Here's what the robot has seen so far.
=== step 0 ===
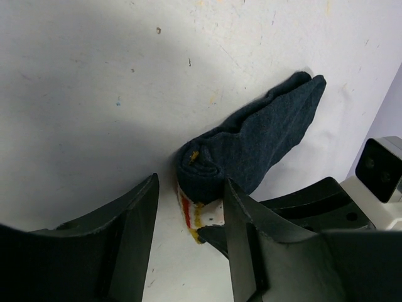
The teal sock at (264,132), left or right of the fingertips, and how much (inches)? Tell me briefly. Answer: 2.2 inches to the right, roughly.
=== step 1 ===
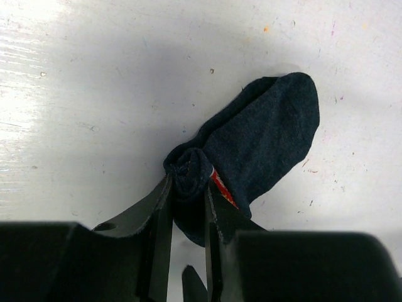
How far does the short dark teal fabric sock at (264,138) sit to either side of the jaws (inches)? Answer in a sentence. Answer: It comes to 2.1 inches to the right.
